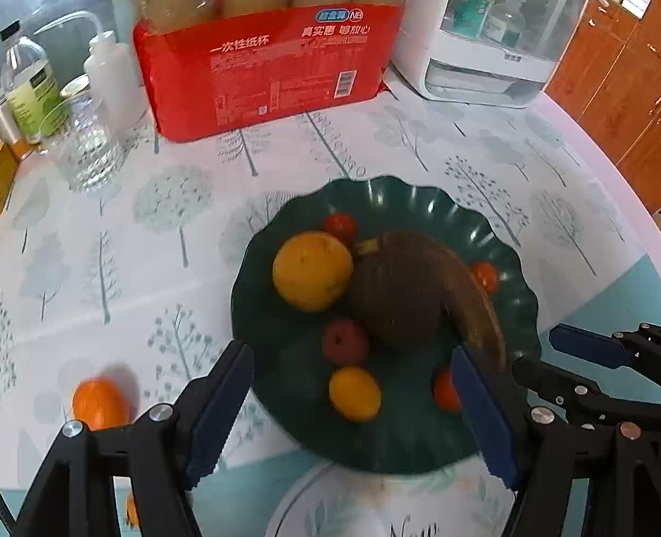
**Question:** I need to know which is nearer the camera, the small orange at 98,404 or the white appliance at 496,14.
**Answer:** The small orange.

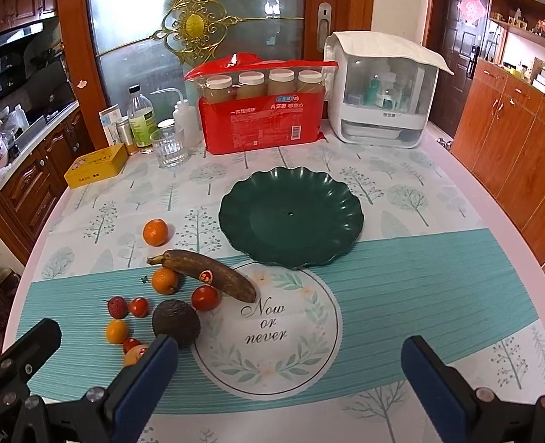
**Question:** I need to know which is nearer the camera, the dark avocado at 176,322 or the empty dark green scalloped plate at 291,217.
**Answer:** The dark avocado.

